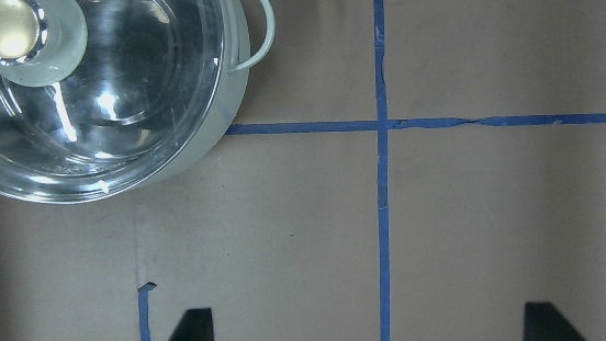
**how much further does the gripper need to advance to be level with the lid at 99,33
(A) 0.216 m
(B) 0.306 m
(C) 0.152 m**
B

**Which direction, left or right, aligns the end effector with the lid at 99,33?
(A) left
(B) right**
A

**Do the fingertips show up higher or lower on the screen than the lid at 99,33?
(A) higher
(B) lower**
B

